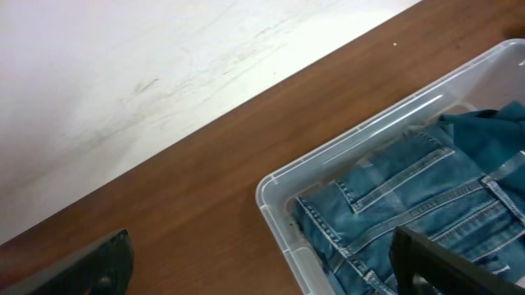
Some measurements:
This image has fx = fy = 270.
Prompt: The distance from the gripper fingertips to the garment near (x=422, y=185) is what (m)? Round it.
Response: about 0.30 m

